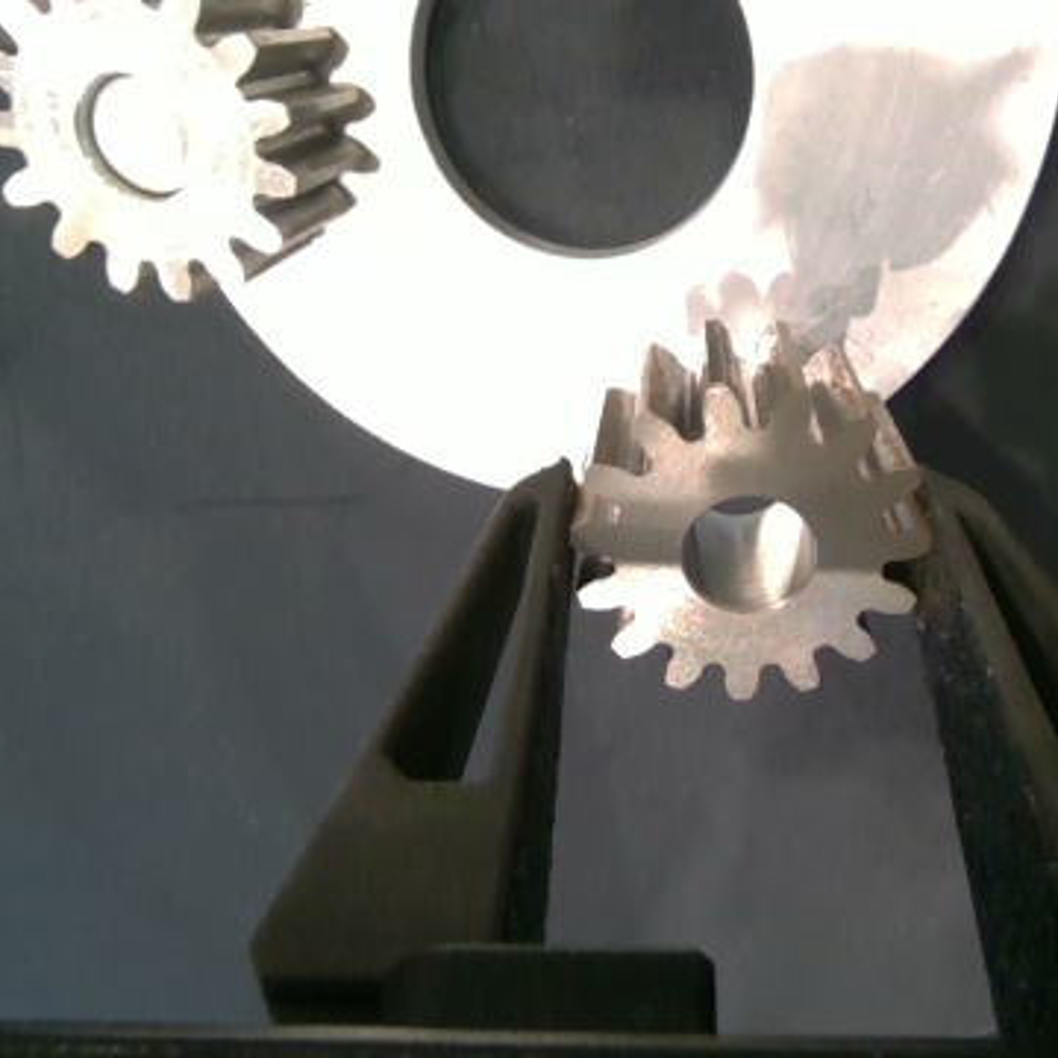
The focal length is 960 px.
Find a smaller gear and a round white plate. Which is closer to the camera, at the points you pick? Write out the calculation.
Smaller gear: at (745, 559), depth ≈ 12.0 cm
Round white plate: at (897, 177), depth ≈ 14.5 cm
Depths: 12.0 < 14.5
Answer: smaller gear
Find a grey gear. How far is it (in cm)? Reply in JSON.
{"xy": [160, 133], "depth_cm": 11.9}
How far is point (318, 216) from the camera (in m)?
0.136
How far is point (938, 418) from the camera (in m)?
0.168
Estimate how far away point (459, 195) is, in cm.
15.0
